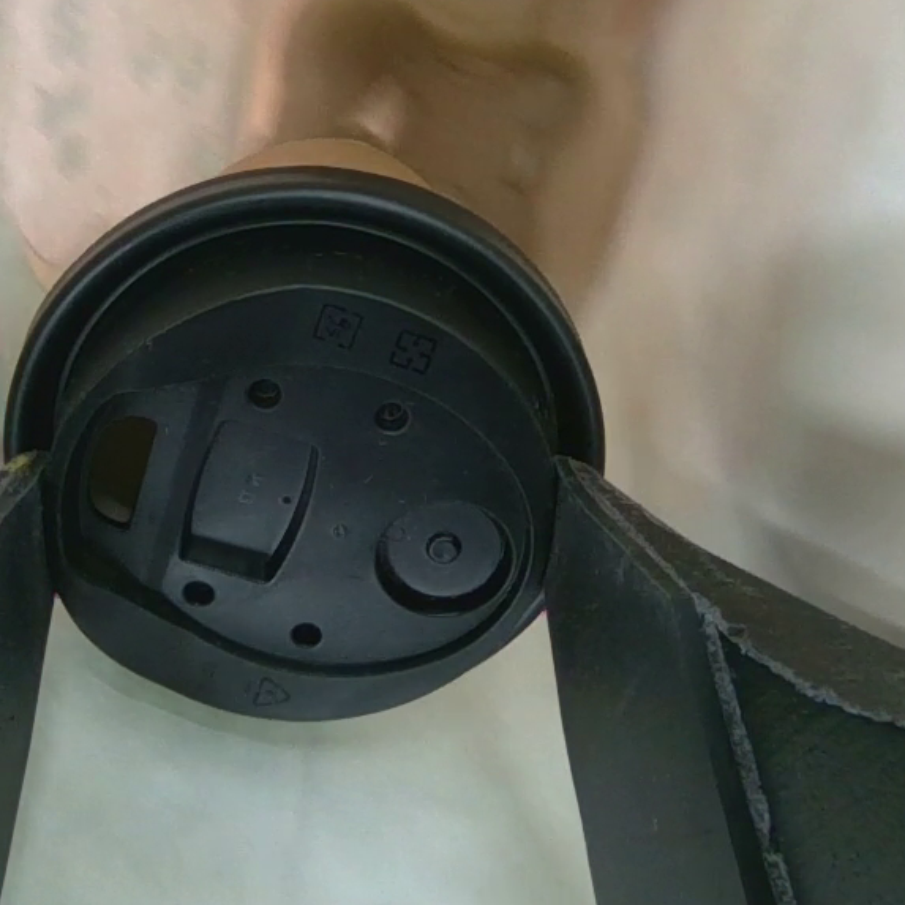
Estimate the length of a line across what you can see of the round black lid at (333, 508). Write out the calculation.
Real size ~ 7.9 cm
Edges: (215, 180), (403, 699)
Size in pixels = sqrt((403 - 215)**2 + (699 - 180)**2) = 552 px
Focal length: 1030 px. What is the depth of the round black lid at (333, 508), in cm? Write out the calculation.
Depth = focal length * real size / size in pixels = 1030 * 7.9 / 552 = 14.7 cm
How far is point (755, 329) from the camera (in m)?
0.228
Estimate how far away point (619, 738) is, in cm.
10.6
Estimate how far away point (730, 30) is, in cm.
20.7
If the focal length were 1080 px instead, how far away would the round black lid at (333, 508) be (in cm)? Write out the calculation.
Depth = focal length * real size / size in pixels = 1080 * 7.9 / 552 = 15.5 cm
